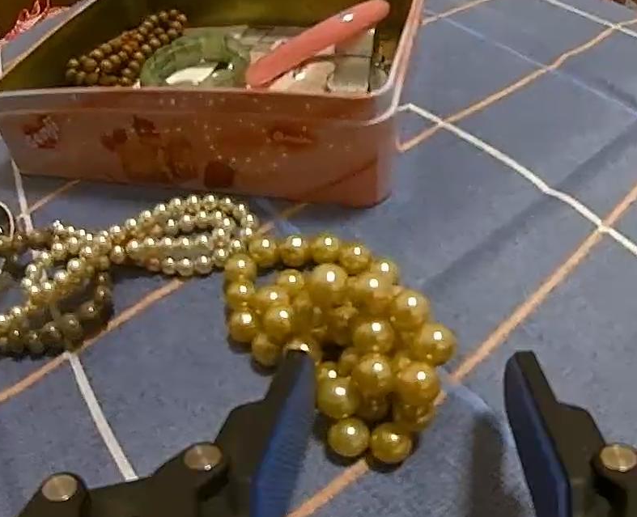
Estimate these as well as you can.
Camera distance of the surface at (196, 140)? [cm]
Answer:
around 18.5 cm
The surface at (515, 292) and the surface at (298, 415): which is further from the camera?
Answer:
the surface at (515, 292)
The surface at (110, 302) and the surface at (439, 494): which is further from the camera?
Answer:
the surface at (110, 302)
